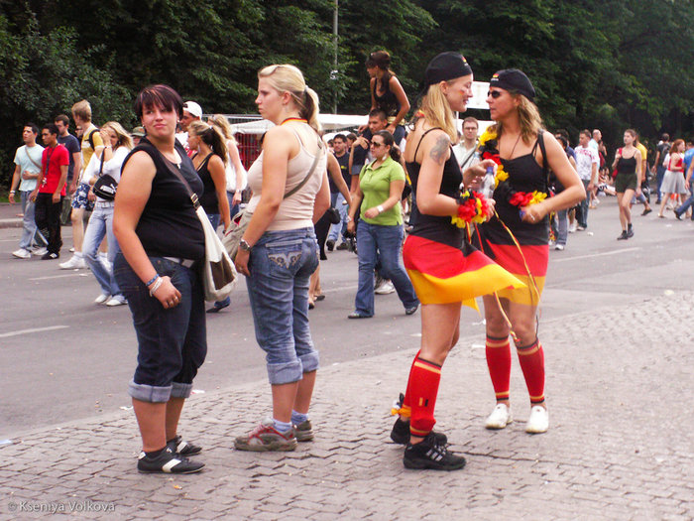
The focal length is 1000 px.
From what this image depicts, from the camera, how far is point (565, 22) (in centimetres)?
4419

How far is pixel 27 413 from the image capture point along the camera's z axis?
5.89m

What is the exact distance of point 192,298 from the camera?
15.4 feet

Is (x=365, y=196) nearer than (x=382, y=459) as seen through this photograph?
No

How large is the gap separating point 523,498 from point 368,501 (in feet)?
2.15

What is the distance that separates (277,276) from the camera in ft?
15.8

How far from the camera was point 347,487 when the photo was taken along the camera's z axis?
14.4 ft

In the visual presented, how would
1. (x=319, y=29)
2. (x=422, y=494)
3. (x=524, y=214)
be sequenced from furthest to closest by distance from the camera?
(x=319, y=29), (x=524, y=214), (x=422, y=494)

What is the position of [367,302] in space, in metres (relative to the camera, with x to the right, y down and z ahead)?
(0.19, 0.39, 9.39)

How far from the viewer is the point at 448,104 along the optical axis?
477cm

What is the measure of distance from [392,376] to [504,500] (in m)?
2.41

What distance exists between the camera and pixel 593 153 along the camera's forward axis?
2078 centimetres

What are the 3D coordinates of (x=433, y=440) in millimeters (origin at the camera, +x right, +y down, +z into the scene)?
(404, 836, 4664)

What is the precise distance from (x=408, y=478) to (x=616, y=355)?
3.27 metres

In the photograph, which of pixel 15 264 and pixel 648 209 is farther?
pixel 648 209

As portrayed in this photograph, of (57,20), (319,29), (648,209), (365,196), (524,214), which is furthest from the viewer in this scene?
(319,29)

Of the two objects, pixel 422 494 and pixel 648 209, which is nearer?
pixel 422 494

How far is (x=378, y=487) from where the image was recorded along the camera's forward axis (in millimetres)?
4395

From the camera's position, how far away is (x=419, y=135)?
15.4ft

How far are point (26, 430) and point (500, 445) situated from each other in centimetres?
257

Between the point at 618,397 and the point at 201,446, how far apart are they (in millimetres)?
2563

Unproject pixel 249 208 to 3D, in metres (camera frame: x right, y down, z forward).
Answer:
(-0.47, -0.25, 4.85)

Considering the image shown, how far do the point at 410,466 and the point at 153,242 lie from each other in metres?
1.57
